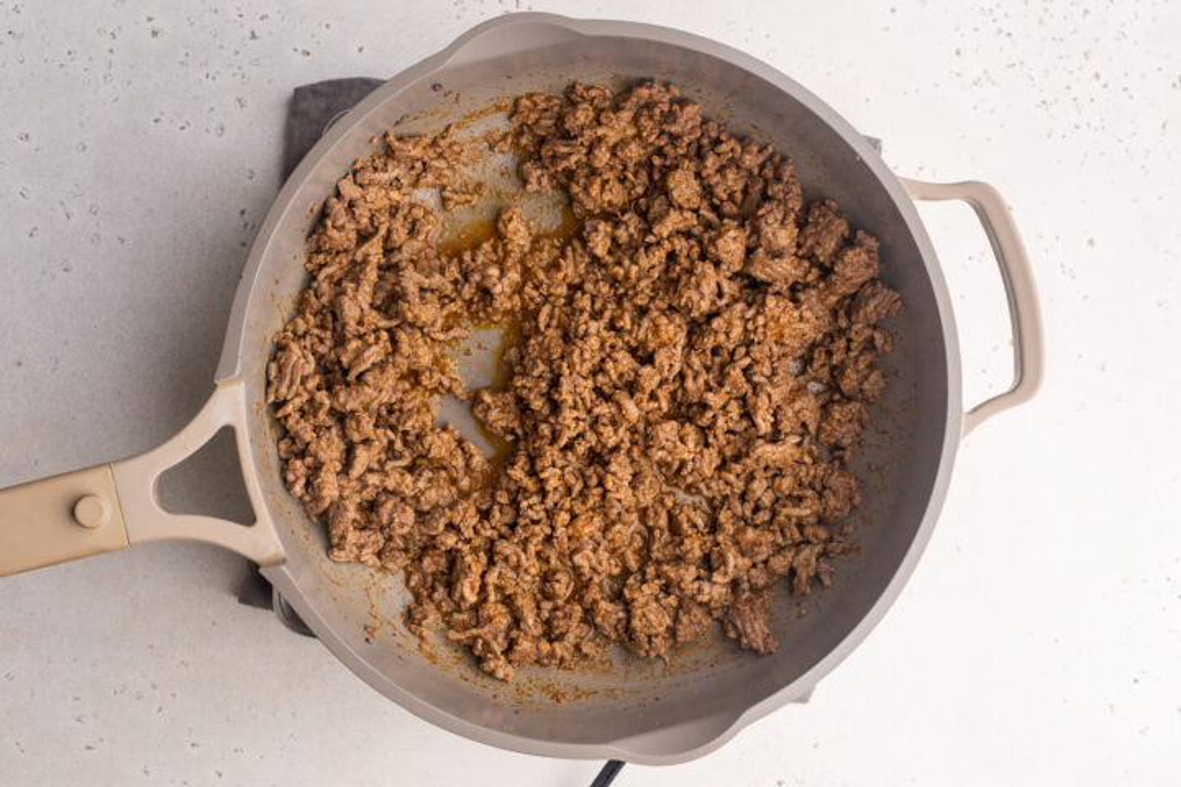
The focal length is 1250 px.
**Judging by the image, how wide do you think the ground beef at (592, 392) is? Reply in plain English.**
Looks like 21.3 centimeters.

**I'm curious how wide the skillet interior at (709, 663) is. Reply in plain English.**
It measures about 26.7 centimeters.

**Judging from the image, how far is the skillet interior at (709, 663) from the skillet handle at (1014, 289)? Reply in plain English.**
17.9 centimeters

